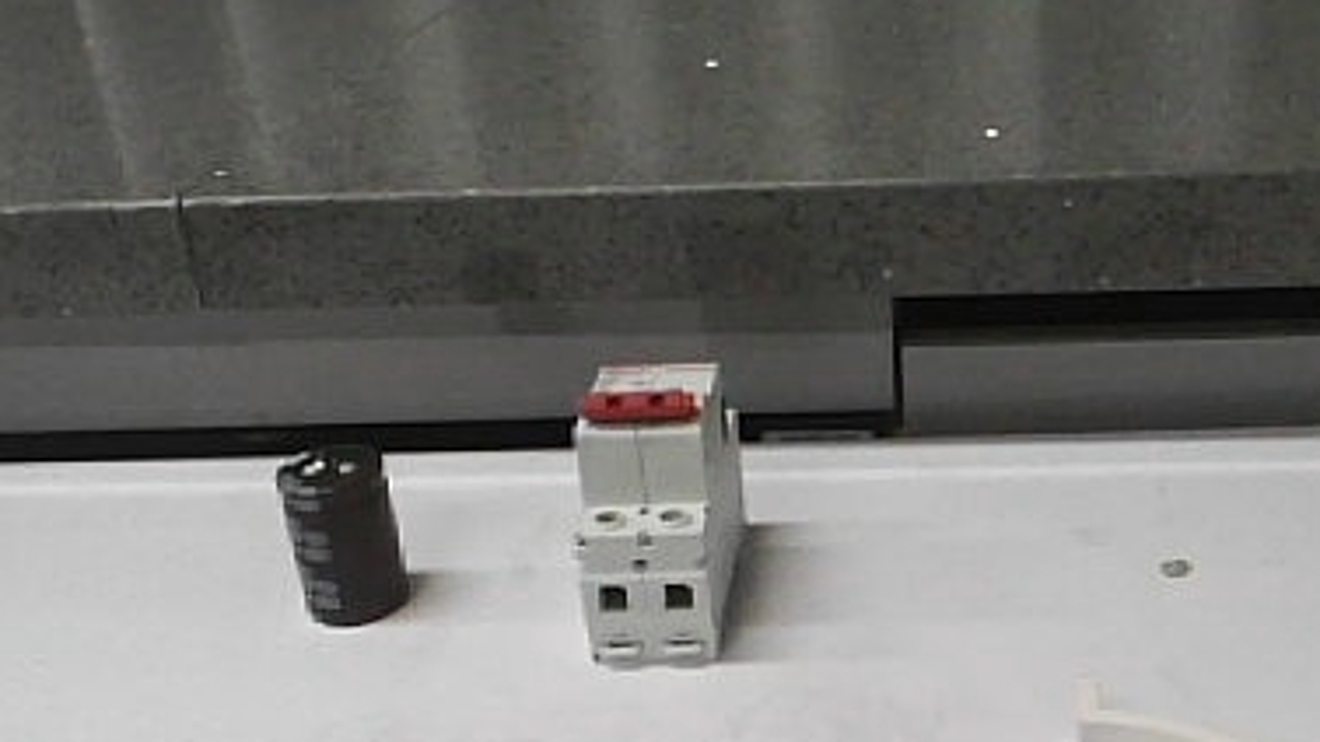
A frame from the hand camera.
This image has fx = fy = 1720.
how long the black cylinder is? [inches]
2.0 inches

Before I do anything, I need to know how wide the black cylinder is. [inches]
1.1 inches

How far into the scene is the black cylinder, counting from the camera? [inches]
19.2 inches

